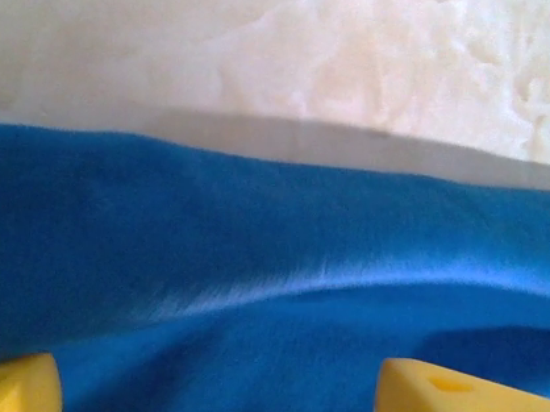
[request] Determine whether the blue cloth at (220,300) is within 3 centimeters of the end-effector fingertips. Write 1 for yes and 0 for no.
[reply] 1
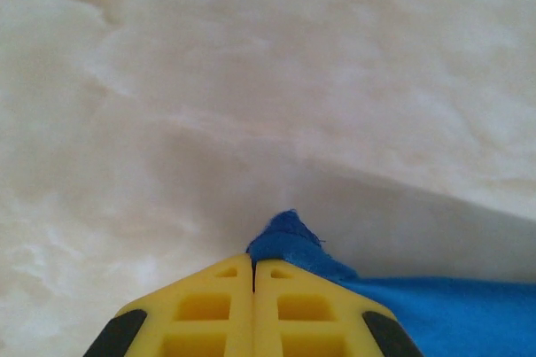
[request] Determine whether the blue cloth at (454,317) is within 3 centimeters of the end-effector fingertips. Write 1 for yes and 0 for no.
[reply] 0
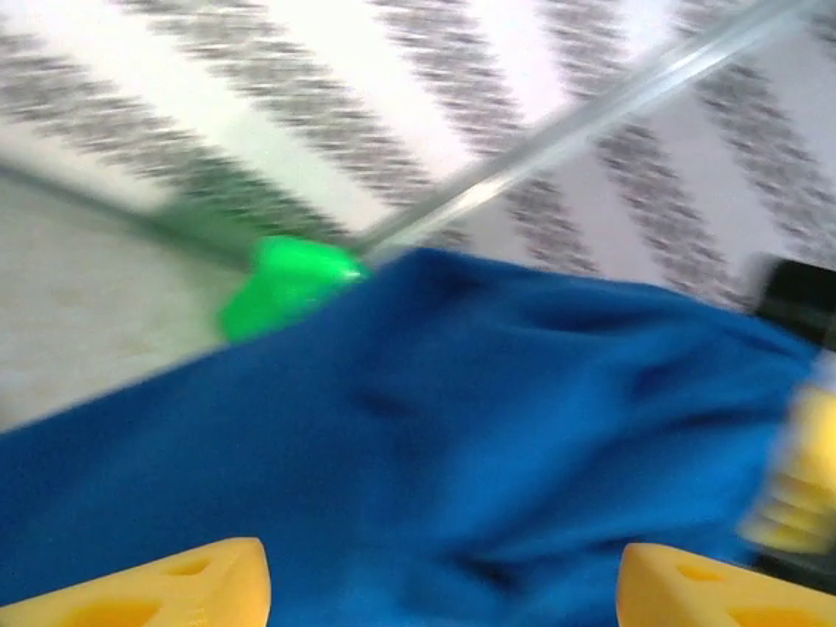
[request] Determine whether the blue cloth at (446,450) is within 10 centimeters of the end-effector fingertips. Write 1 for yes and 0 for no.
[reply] 1
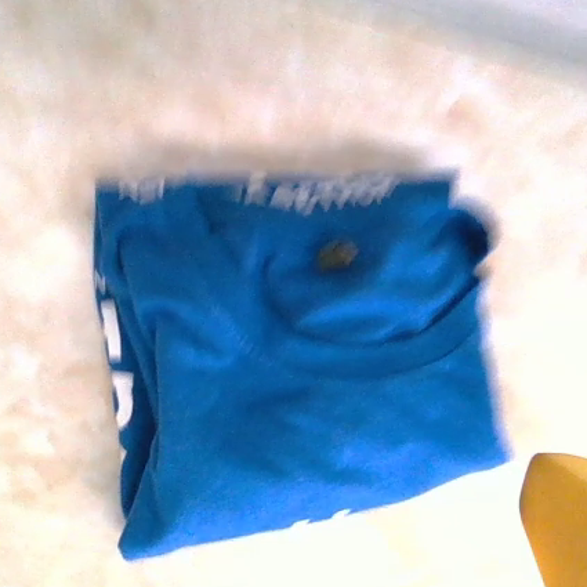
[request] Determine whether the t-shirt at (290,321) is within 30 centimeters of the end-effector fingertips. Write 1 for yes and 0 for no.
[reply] 1
